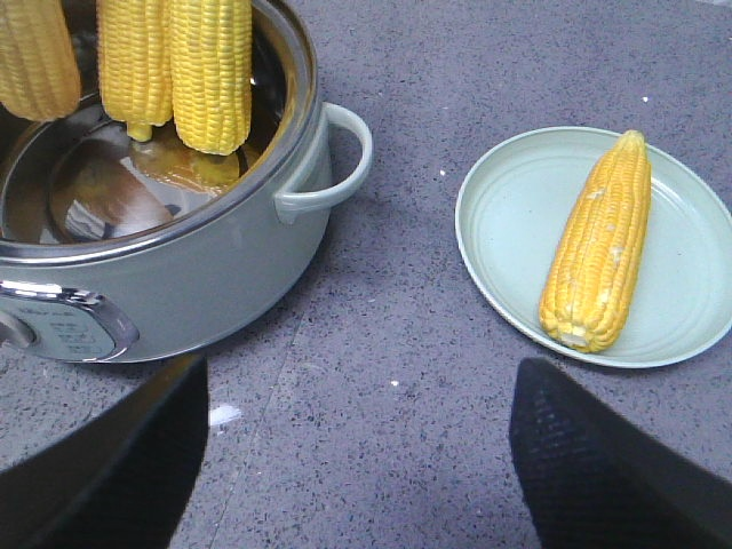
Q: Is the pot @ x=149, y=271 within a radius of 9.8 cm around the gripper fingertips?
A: No
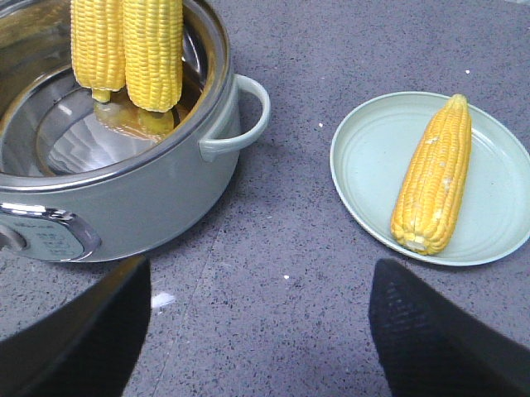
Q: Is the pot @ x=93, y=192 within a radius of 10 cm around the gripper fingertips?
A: No
